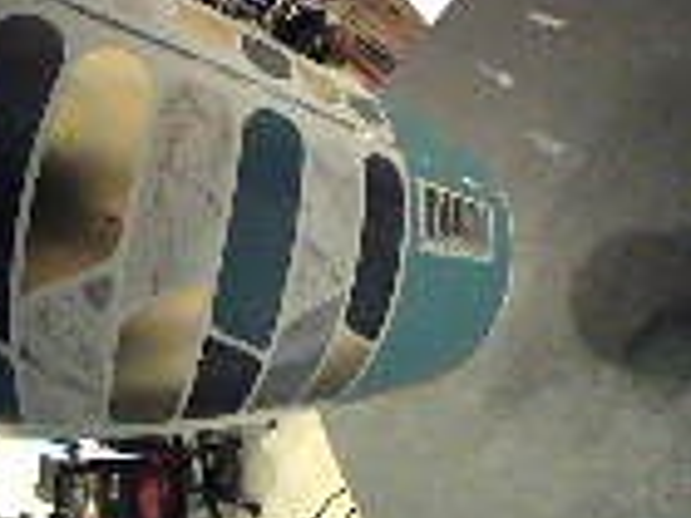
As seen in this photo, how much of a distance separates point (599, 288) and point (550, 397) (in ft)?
0.214

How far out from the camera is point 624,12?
17.5 centimetres

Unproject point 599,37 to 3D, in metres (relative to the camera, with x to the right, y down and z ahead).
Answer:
(0.171, -0.155, 0.189)

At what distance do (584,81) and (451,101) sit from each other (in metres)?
0.121

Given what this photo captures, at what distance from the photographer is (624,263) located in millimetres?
158

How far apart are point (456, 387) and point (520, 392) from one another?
4.5cm

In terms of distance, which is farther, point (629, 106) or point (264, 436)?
point (264, 436)

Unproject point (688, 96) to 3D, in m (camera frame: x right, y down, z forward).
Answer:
(0.189, -0.089, 0.138)

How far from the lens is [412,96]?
33.9cm

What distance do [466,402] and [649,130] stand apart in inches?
7.80

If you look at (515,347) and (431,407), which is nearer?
(515,347)

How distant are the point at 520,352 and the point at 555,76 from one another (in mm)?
192

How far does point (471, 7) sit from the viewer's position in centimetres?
30.6

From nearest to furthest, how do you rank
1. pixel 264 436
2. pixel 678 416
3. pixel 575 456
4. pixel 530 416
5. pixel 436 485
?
pixel 678 416 < pixel 575 456 < pixel 530 416 < pixel 436 485 < pixel 264 436

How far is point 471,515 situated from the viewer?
19.4cm

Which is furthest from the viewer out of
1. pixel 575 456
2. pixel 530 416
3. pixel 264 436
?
pixel 264 436

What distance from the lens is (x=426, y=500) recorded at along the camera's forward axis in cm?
22.1

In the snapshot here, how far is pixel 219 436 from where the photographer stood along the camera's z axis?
2.199 m

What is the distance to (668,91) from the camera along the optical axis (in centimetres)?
14.8

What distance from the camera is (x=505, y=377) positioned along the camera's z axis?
20.0 centimetres

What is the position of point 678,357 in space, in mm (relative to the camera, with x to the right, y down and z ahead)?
(150, 53, 128)

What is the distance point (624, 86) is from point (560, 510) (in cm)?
25.4

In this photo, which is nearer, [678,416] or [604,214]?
[678,416]
